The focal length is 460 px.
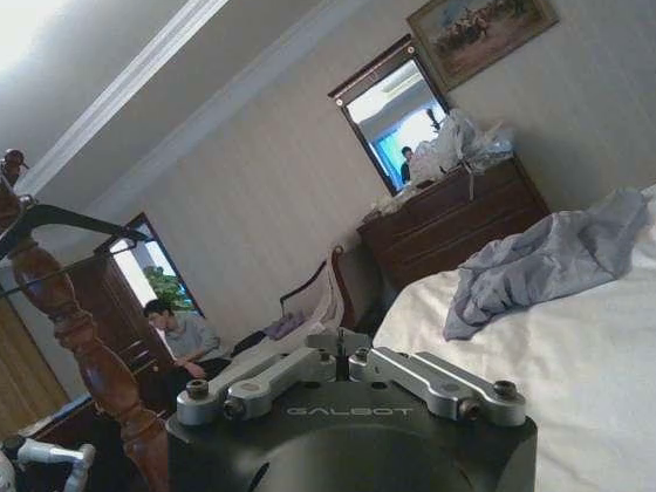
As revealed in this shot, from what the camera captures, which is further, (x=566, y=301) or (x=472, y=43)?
(x=472, y=43)

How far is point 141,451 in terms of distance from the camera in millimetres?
877

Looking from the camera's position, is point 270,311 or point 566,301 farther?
point 270,311

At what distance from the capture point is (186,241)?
15.132 ft

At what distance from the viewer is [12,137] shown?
3.029 m

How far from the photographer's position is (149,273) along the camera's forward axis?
4.980 metres

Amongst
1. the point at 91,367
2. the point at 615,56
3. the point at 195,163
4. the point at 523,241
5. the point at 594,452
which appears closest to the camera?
the point at 594,452

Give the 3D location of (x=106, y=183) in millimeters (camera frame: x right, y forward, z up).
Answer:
(-2229, 4496, 631)

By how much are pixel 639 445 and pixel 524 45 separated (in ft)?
10.528

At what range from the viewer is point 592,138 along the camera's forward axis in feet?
10.253

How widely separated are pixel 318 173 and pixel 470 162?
1390 millimetres

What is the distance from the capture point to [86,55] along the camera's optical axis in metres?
2.682

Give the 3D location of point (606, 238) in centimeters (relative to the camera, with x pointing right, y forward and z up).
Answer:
(65.1, 108.6, 1.8)

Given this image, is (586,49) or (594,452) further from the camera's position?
(586,49)

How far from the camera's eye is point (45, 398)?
15.396 ft

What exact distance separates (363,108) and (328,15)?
77.6 cm

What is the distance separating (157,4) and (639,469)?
9.835ft

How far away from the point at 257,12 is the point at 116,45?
0.955m

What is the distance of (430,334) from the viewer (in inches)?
47.39

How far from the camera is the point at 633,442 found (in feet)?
1.758

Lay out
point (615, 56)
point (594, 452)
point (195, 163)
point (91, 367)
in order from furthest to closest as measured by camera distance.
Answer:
point (195, 163), point (615, 56), point (91, 367), point (594, 452)

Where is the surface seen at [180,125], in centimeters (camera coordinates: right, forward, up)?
(-136.1, 416.7, 111.5)

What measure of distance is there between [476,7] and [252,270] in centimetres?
286.3
